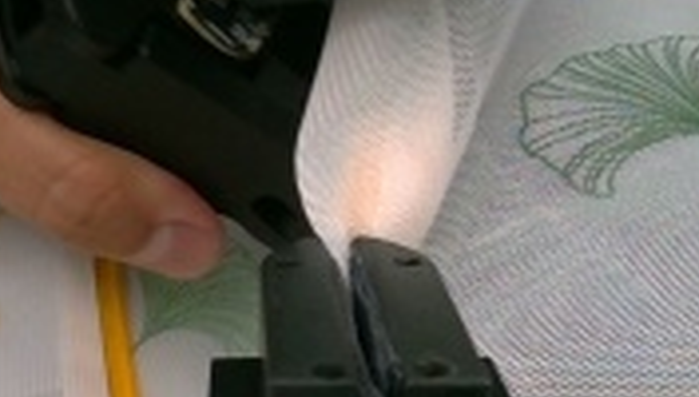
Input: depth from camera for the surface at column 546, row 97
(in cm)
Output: 24.8 centimeters
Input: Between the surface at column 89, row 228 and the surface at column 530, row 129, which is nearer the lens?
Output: the surface at column 89, row 228
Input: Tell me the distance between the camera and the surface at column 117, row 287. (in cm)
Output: 20.1 centimeters
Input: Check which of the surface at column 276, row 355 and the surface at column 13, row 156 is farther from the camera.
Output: the surface at column 13, row 156
